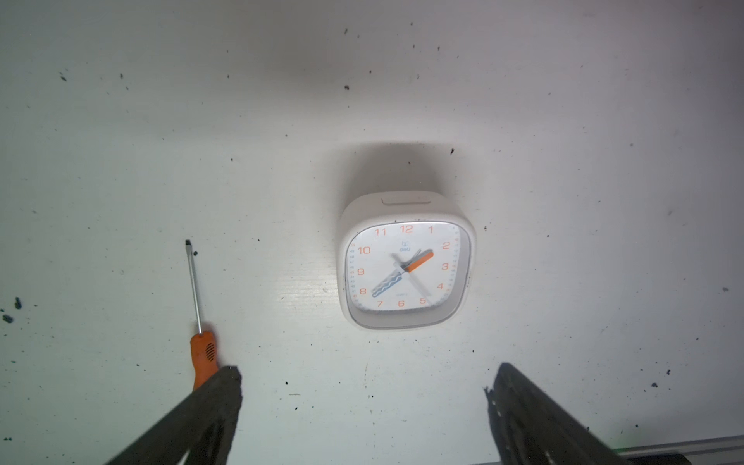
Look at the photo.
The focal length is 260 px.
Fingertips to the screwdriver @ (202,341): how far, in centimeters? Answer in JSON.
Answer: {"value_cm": 17.7}
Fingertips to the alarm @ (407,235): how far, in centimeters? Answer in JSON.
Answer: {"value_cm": 9.3}
